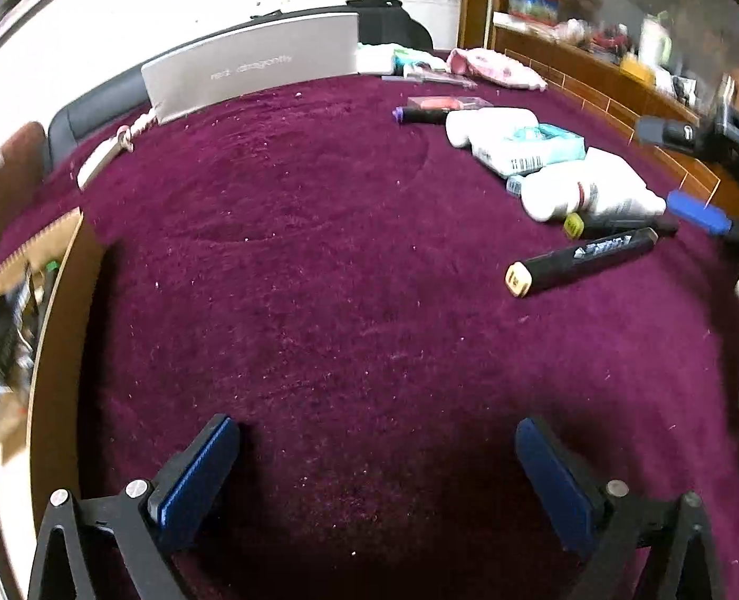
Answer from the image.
Operator: Is the camera more than 32 millimetres away from point (x=528, y=559)? True or false?
Robot: true
Operator: Where in the image do you see the maroon worktop, and how far from the camera (in millimetres)?
Robot: (x=320, y=286), 144 millimetres
